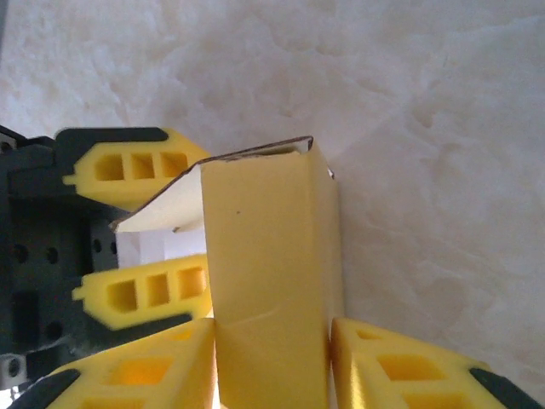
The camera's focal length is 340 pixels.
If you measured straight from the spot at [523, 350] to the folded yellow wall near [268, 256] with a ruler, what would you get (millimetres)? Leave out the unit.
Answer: 154
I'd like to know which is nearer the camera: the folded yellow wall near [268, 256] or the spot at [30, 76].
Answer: folded yellow wall near [268, 256]
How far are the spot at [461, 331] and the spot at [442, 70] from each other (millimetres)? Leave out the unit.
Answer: 137
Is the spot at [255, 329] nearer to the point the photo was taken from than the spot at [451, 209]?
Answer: Yes.
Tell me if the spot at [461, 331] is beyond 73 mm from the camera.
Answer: Yes.
